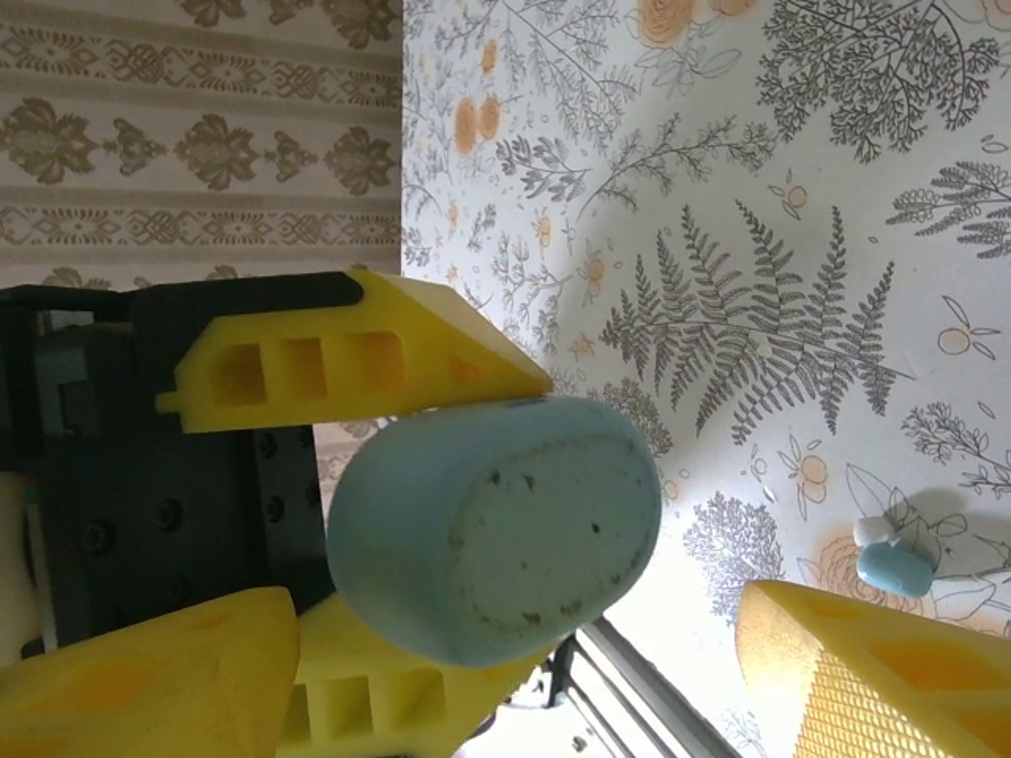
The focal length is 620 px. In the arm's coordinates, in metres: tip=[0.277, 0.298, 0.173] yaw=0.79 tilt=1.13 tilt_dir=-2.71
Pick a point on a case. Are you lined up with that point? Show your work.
Case: at (492, 545)
Spot straight below the gripper: (517, 613)
Error right in the image ≈ 0.001 m
Error up in the image ≈ 0.013 m
Image right, in the arm's axes = (cos(yaw), sin(yaw)) = (cos(0.79), sin(0.79)) = (0.704, 0.710)
Image up, in the arm's axes = (-sin(yaw), cos(yaw)) = (-0.710, 0.704)
Move = error right × image right + error up × image up = 0.001 × (0.704, 0.710) + 0.013 × (-0.710, 0.704) = (-0.009, 0.010) m
Target = tip + move = (0.277, 0.298) + (-0.009, 0.010) = (0.268, 0.308) m
Distance to move = √((-0.009)² + 0.010²) = 0.013 m
Lined up (within 0.02 m)? 0.013 < 0.02, so yes
